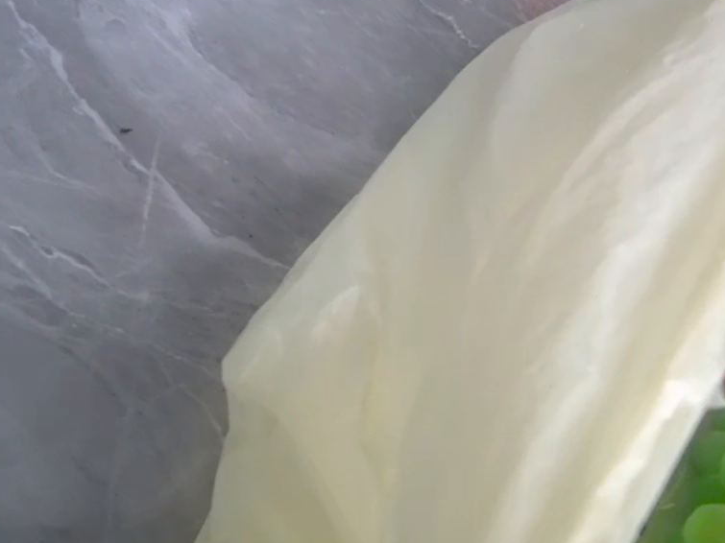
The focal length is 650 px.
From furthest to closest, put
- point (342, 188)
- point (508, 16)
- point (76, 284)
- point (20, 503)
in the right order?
point (508, 16) > point (342, 188) > point (76, 284) > point (20, 503)

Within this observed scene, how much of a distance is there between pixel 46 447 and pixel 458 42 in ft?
0.72

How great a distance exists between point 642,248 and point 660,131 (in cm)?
1.6

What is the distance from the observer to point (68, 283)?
0.17 meters

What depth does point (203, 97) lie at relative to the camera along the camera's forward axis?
0.21m

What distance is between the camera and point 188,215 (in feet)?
0.63

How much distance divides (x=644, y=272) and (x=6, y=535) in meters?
0.14

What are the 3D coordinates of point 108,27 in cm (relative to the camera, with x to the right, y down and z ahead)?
(-7.8, -7.0, 21.1)

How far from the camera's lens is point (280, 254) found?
198 mm

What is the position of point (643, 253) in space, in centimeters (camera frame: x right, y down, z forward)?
(3.2, -0.2, 7.1)

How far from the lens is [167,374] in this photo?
168 millimetres

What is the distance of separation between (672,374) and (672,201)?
20 millimetres

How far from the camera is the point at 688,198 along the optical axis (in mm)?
74

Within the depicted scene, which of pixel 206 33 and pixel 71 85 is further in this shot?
pixel 206 33

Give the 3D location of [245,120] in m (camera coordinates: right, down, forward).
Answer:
(-0.038, -0.045, 0.217)

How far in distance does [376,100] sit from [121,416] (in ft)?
0.47

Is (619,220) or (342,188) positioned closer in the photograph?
(619,220)

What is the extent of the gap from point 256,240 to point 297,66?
0.235 ft

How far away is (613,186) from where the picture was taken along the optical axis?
7.6 centimetres

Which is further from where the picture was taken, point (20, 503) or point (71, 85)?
point (71, 85)

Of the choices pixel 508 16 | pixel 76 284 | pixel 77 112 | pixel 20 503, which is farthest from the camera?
pixel 508 16

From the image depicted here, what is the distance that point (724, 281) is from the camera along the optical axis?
0.225ft

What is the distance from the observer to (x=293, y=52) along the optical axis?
240 mm
